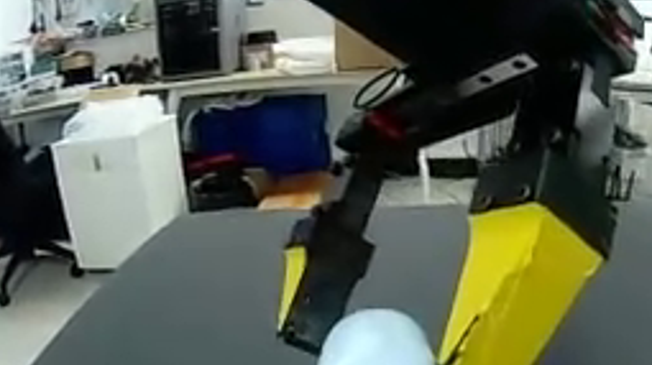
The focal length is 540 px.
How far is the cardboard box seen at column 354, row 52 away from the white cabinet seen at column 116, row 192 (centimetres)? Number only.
119.0
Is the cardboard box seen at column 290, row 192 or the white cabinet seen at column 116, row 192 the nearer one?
white cabinet
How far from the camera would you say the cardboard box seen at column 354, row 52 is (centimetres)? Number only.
227.8
